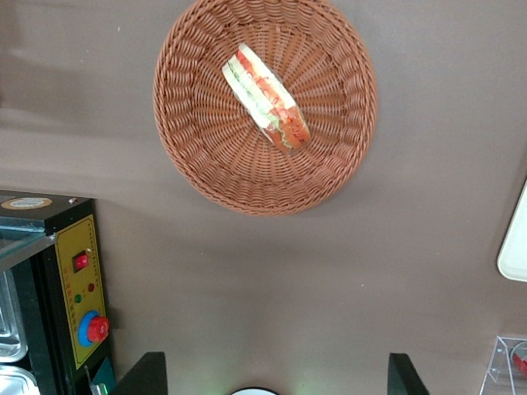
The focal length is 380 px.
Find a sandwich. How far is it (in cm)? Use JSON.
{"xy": [266, 96], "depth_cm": 43.9}
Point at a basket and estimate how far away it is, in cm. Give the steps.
Position in the image: (189, 164)
Edge pixels: (153, 107), (377, 107)
Span in the image = 377 - 153 = 224 px
Physical span ≈ 29.4 cm
Distance = focal length * physical span / span in the image = 380 * 29.4 / 224 = 49.9 cm
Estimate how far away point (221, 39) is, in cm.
50.5
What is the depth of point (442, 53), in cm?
51.1
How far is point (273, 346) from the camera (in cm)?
69.1
